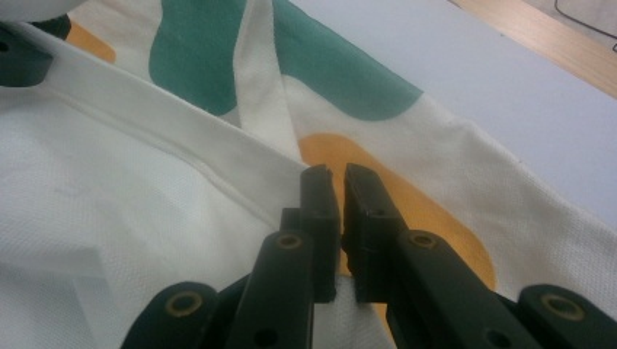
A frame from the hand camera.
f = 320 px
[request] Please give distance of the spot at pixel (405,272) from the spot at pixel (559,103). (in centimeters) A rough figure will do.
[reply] 23 centimeters
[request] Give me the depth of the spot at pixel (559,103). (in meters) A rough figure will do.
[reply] 0.22 meters
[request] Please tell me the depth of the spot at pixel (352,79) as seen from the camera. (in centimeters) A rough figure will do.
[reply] 13 centimeters
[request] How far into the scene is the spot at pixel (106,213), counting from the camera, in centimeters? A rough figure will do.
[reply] 10 centimeters
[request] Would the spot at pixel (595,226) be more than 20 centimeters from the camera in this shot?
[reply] No
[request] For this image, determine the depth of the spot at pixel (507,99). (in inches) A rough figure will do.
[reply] 8 inches
